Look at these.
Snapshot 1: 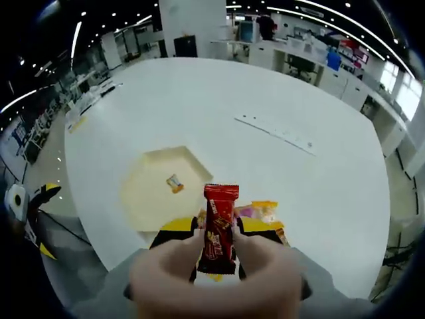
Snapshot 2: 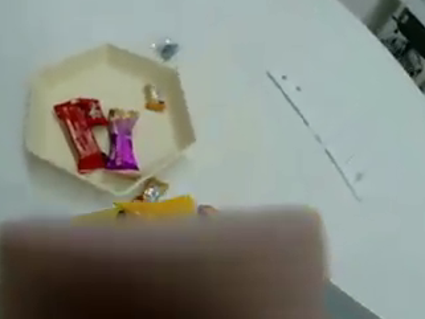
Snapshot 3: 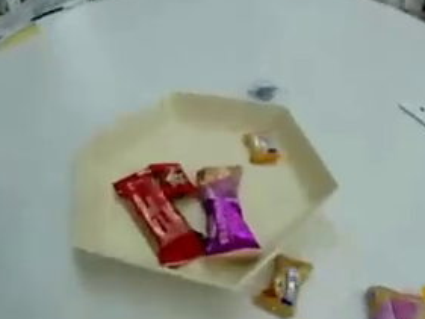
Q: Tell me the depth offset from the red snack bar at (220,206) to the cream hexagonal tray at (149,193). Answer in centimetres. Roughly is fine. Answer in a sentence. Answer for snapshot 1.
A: With the red snack bar at (220,206) set to zero depth, the cream hexagonal tray at (149,193) sits at 16 cm.
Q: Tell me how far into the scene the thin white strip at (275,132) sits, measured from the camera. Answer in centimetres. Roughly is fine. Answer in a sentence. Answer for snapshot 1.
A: The image puts the thin white strip at (275,132) at a depth of 39 cm.
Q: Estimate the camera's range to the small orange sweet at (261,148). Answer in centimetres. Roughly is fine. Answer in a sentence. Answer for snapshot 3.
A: Seen from the camera, the small orange sweet at (261,148) lies at a depth of 29 cm.
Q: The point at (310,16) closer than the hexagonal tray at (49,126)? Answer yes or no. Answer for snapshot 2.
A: No.
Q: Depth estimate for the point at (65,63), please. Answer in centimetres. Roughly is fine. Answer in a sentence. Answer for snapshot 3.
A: The point at (65,63) is at a depth of 52 cm.
